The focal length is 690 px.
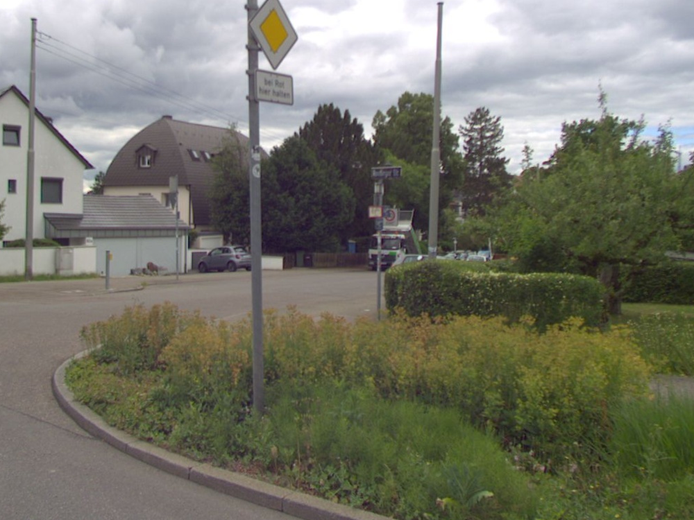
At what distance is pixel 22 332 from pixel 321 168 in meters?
36.3

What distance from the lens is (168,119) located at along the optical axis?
52.9 m

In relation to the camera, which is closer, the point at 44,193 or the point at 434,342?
the point at 434,342

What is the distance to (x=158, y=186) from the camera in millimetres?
49144

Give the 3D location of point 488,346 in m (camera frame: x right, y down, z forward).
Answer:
(1.97, 1.19, 10.45)

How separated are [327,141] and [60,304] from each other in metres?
37.9

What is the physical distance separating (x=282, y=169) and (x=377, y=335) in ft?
111

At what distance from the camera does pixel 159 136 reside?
50.5m

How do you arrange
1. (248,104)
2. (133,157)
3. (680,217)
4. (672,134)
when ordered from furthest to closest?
(133,157), (680,217), (672,134), (248,104)

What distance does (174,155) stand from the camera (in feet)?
161

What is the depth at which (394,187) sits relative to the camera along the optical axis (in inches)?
2273

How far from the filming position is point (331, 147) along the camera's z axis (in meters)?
52.5

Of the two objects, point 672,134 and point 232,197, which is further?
point 232,197

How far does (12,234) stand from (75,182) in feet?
13.9

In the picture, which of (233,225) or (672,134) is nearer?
(672,134)

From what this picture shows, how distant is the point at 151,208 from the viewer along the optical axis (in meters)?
40.0

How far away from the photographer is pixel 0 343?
10.1 metres

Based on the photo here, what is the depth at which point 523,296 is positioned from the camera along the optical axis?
10478 mm

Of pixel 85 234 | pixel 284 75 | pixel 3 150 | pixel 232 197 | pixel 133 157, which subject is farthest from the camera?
pixel 133 157

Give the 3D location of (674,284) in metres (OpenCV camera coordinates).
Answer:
(9.81, 0.69, 23.00)

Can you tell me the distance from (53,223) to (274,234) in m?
15.5

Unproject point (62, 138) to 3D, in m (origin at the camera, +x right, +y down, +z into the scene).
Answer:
(-14.42, -5.97, 33.17)

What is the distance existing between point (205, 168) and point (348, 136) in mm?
11343
